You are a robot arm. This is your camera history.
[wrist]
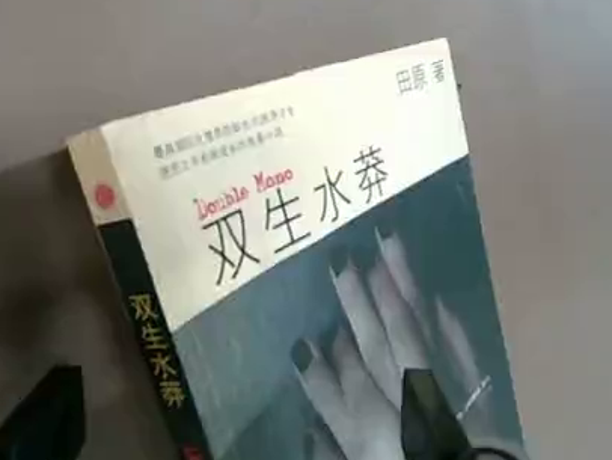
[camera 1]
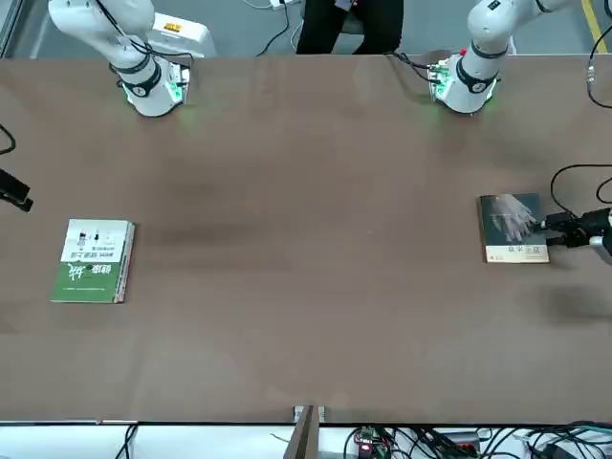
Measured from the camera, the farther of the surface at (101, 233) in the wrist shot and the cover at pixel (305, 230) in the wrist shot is the cover at pixel (305, 230) in the wrist shot.
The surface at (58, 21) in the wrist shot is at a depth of 6.0 inches.
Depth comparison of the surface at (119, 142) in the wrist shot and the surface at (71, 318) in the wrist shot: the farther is the surface at (71, 318) in the wrist shot.
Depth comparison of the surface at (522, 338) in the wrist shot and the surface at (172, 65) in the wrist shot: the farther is the surface at (522, 338) in the wrist shot.
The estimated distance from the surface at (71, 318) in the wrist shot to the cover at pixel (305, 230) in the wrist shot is 2.8 inches.
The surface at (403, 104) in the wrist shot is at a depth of 8.4 inches.
